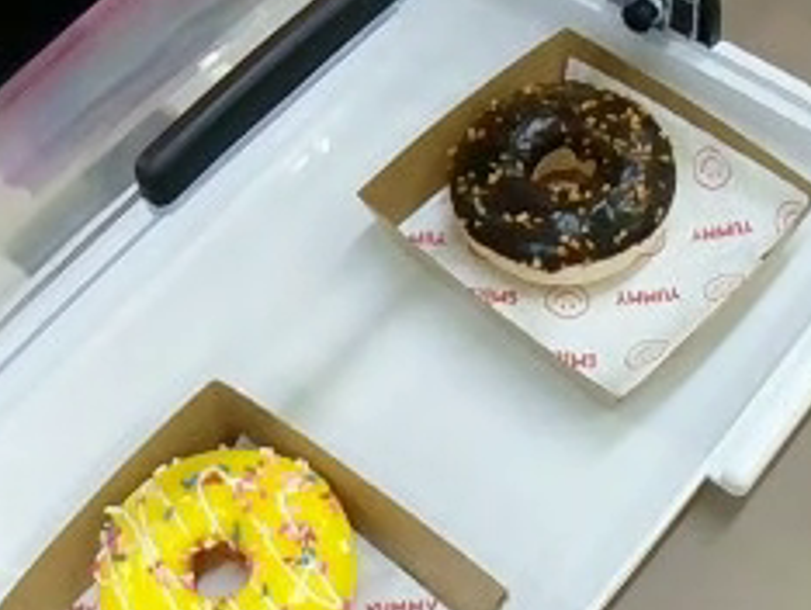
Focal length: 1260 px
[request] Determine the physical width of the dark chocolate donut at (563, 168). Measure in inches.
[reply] 3.7 in.
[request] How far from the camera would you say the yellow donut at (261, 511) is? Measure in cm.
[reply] 43.3 cm.
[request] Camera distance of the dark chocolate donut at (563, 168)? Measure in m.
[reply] 0.505 m.
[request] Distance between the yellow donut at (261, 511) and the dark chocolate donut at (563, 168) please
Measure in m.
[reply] 0.187 m.
